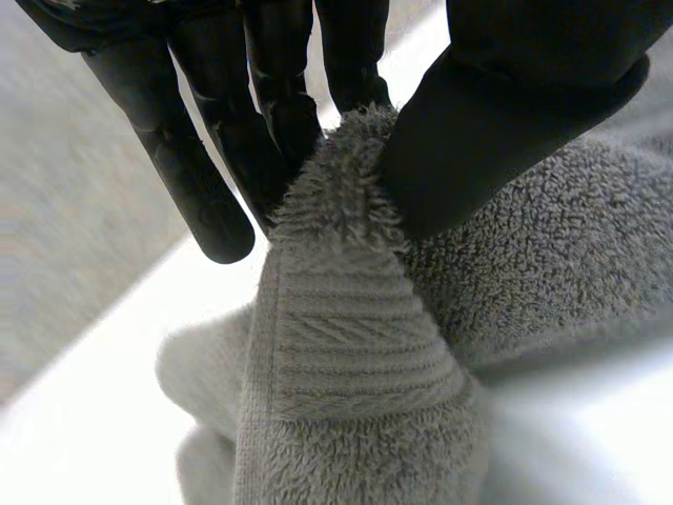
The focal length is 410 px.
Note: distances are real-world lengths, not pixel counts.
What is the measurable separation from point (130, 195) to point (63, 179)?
0.090m

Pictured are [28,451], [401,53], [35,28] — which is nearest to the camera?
[28,451]

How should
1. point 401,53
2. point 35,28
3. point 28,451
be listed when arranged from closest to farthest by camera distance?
point 28,451 → point 35,28 → point 401,53

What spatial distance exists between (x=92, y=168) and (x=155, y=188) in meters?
0.091

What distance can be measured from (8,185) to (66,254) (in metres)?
0.116

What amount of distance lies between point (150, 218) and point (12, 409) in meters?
0.334

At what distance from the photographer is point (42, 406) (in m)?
0.524

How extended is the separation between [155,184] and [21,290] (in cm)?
24.3

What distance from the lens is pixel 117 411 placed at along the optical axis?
1.314 ft

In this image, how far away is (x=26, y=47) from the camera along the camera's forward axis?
54.4 centimetres

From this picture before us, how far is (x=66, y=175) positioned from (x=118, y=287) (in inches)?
7.30

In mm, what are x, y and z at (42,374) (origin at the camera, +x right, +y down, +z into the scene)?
(-446, 178, 618)

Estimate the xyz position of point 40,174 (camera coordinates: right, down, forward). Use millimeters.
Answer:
(-420, -116, 578)

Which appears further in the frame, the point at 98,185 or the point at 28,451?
the point at 98,185

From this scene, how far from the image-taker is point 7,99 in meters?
0.544

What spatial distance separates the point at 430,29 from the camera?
2.642ft

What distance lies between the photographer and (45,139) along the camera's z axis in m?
0.573

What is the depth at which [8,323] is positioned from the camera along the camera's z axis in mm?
592

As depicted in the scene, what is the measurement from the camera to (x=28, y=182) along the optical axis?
1.879ft

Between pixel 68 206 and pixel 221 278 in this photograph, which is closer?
pixel 221 278

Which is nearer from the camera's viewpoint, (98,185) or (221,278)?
(221,278)

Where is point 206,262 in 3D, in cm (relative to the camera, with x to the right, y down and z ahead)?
(-18.1, 0.9, 57.1)

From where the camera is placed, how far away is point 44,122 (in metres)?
0.569
